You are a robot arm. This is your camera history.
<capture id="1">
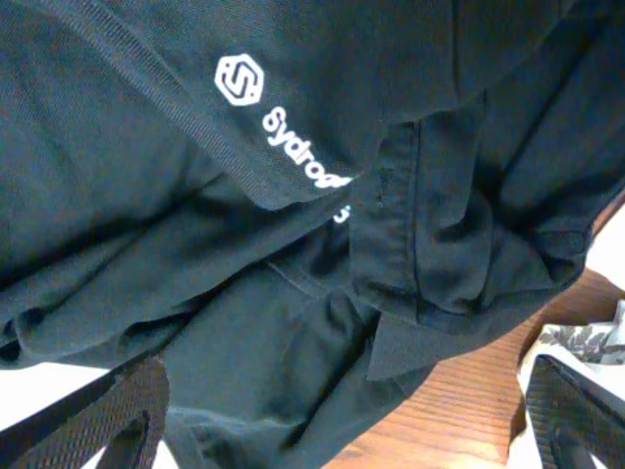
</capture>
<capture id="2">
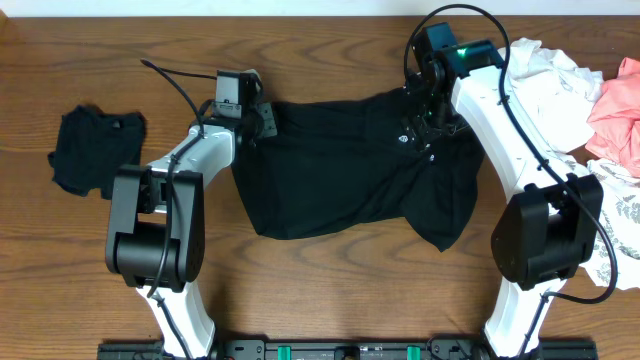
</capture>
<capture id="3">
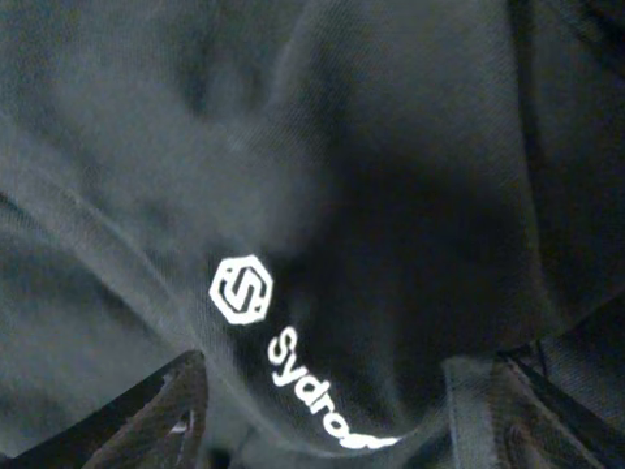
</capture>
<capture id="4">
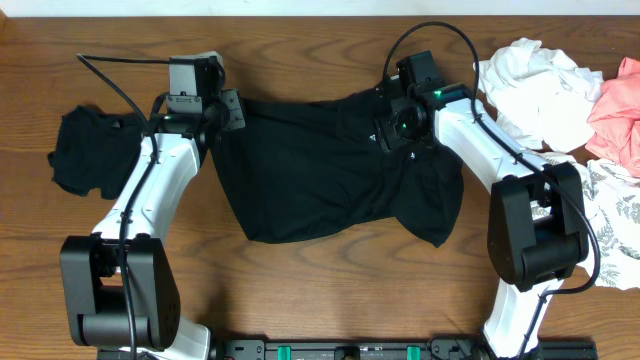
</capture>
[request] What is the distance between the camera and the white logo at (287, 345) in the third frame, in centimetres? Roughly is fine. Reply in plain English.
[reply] 13 centimetres.
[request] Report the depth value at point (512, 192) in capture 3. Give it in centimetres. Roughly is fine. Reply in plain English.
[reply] Estimated at 12 centimetres.
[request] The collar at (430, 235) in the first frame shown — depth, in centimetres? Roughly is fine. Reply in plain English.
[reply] 18 centimetres, roughly.
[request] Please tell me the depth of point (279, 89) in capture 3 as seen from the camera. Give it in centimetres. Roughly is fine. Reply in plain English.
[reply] Close to 13 centimetres.
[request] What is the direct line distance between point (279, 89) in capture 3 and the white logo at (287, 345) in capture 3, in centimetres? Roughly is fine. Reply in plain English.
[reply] Approximately 8 centimetres.
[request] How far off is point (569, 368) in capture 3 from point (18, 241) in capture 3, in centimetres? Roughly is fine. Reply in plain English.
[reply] Just about 19 centimetres.
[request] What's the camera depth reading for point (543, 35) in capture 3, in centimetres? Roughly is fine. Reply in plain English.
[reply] Approximately 12 centimetres.
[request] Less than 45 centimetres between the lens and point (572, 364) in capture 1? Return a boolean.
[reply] true
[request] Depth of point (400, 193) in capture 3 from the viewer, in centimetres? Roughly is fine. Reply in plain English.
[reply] That's 12 centimetres.
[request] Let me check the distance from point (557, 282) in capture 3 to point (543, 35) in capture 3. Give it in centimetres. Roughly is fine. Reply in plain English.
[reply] They're about 7 centimetres apart.
